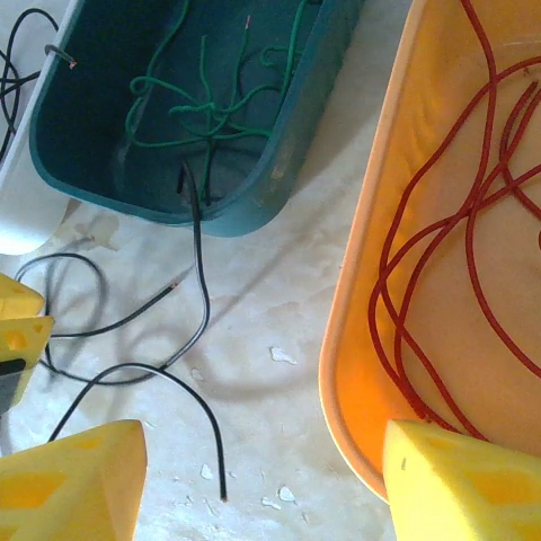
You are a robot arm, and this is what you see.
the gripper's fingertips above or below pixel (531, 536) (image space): above
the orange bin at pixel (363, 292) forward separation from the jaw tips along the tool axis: 9.9cm
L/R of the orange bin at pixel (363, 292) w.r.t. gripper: right
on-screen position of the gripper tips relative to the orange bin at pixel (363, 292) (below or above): below
